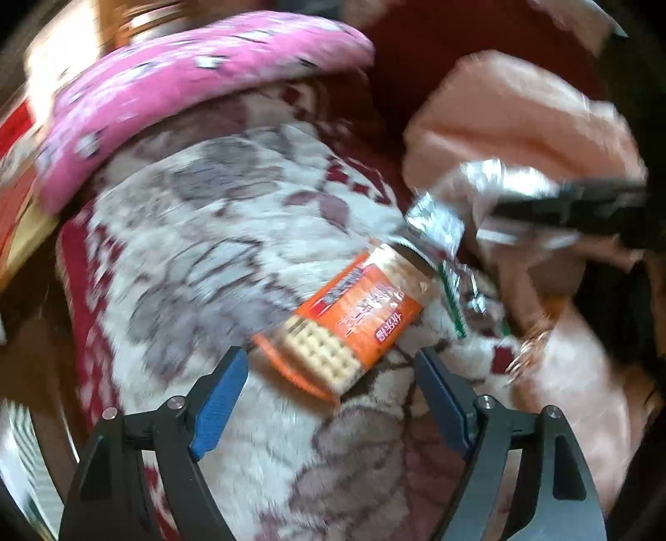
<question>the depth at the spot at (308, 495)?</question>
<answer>Somewhere near 4.5 in.</answer>
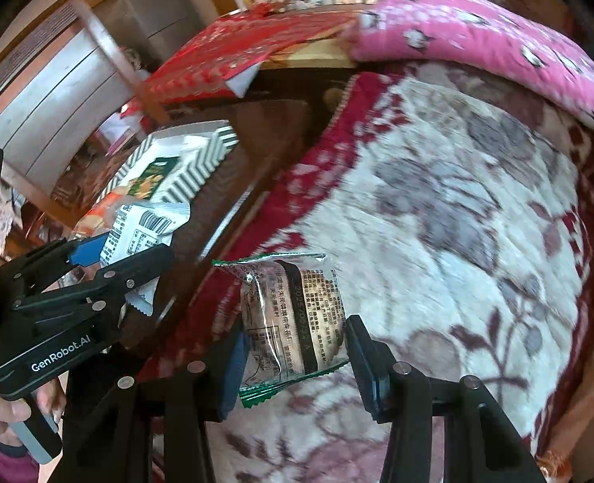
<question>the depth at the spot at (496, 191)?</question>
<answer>Somewhere near 7.6 in.</answer>
